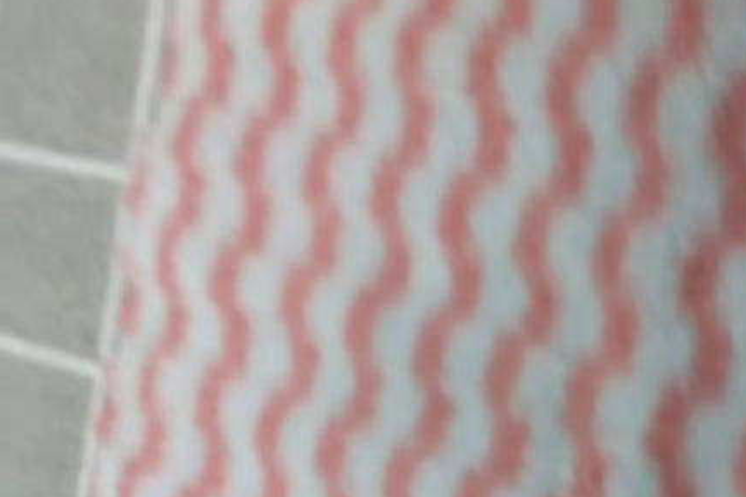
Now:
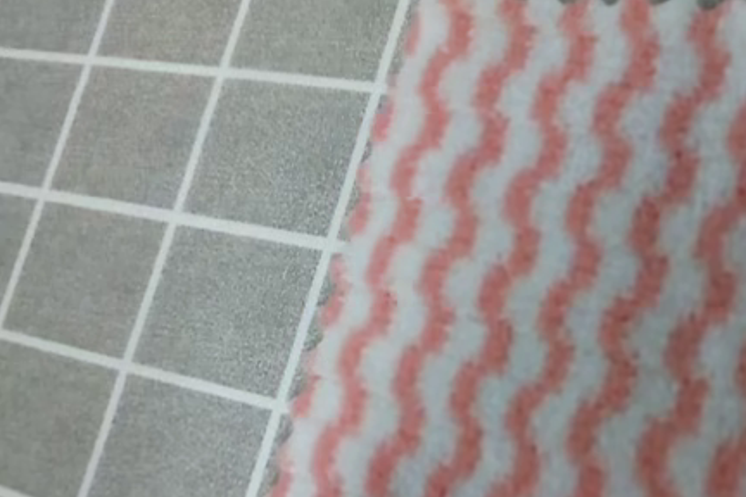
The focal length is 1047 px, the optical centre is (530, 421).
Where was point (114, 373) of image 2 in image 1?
out of view
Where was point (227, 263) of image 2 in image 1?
out of view
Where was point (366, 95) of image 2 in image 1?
out of view
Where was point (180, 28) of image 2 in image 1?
out of view
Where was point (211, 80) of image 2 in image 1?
out of view
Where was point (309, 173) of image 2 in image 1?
out of view
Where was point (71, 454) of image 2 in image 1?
out of view
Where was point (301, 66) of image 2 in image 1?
out of view
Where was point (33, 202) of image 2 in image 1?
out of view
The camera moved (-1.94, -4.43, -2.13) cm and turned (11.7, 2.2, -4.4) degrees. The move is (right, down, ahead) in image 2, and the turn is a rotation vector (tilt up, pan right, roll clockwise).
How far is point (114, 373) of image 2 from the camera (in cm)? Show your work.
Same point in image 1: out of view, so can't triangulate
Depth by eye ~ 25.8 cm
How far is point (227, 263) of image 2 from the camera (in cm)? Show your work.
Same point in image 1: out of view, so can't triangulate
Depth by eye ~ 25.2 cm
